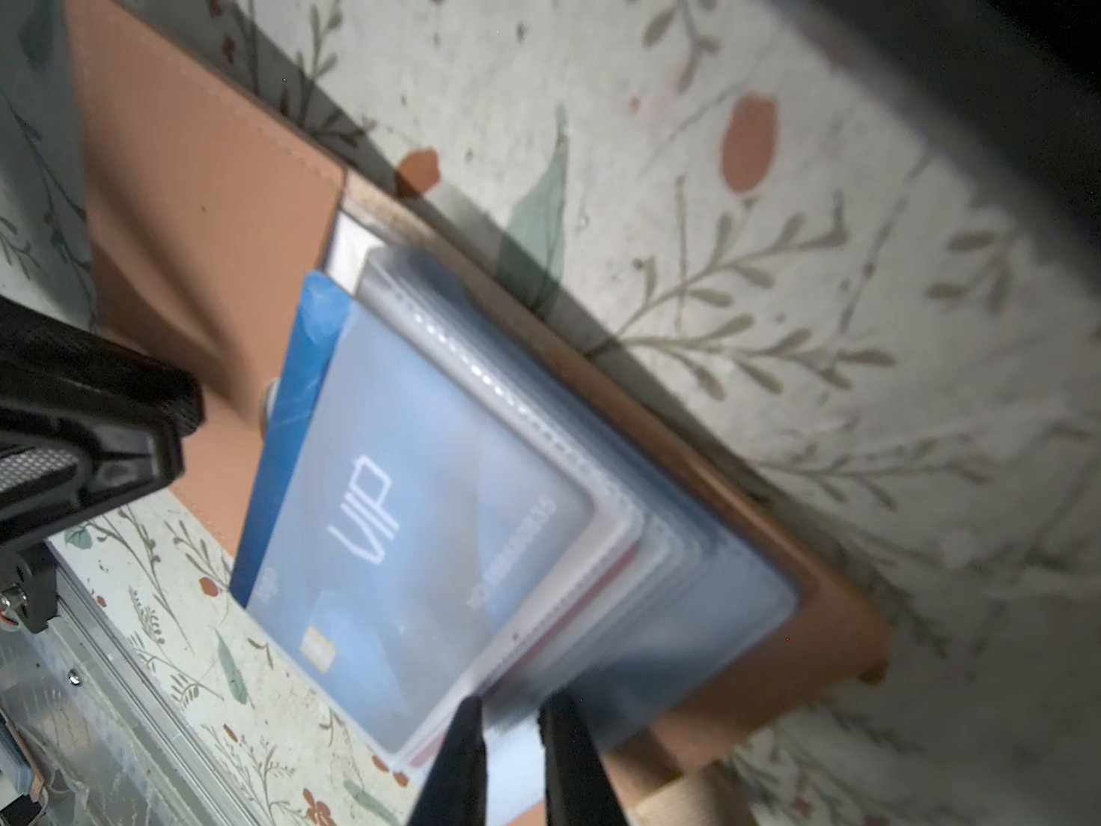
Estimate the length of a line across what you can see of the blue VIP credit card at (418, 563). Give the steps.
Real size ≈ 5.5 cm
Endpoints: (266, 439), (501, 631)
Size in pixels = √((501 - 266)² + (631 - 439)²) = 303 px
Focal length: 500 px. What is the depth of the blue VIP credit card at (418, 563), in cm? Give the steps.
Depth = focal length · real size / size in pixels = 500 · 5.5 / 303 = 9.1 cm
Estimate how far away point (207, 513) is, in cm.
14.0
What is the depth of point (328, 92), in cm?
8.4
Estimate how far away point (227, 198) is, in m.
0.093
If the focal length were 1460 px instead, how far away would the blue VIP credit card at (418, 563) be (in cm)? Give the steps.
Depth = focal length · real size / size in pixels = 1460 · 5.5 / 303 = 26.5 cm
